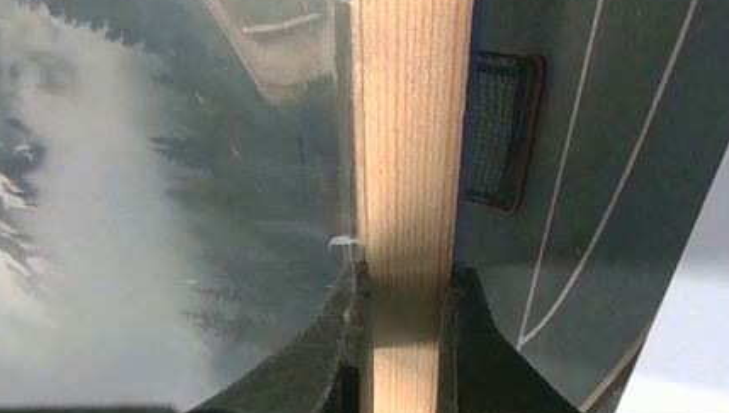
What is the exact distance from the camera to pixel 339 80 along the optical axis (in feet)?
0.438

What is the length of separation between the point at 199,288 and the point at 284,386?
0.105m

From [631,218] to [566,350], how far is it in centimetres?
4.5

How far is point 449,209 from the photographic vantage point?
120mm

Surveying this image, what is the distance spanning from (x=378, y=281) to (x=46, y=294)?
0.116 m

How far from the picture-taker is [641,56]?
11.4 centimetres

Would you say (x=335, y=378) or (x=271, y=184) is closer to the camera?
(x=335, y=378)

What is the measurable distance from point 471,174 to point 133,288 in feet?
0.324

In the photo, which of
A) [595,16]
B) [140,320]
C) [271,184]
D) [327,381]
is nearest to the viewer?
[327,381]

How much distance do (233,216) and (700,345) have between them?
0.351 feet

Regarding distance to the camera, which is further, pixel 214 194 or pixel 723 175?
pixel 214 194

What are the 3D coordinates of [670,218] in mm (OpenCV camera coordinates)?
(58, 2, 135)

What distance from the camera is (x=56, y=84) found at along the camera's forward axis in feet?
0.496

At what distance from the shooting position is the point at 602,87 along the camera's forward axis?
12.0 cm

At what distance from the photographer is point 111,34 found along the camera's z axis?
139 mm

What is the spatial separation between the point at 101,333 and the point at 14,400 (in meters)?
0.064

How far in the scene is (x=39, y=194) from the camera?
17.7 centimetres

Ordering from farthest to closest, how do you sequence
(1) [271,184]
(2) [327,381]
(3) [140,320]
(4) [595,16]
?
(3) [140,320], (1) [271,184], (4) [595,16], (2) [327,381]

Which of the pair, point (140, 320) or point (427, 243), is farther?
point (140, 320)

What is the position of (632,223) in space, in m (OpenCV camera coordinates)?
(0.052, 0.003, 0.138)

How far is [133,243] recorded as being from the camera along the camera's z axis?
0.181 metres

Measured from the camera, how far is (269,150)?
0.149m

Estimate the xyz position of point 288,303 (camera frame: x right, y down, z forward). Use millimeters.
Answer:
(-18, 23, 183)
